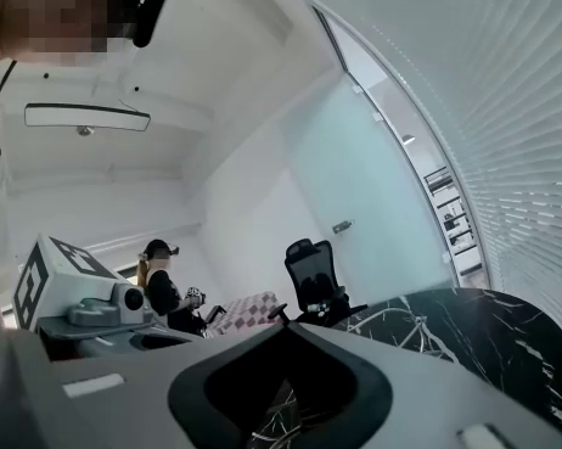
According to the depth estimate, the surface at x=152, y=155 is 2.62 m from the camera.
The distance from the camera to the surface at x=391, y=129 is 1.42 m.
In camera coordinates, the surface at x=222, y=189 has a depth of 2.61 m.
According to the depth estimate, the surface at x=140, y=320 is 0.12 m from the camera.
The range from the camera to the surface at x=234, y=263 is 2.69 m.
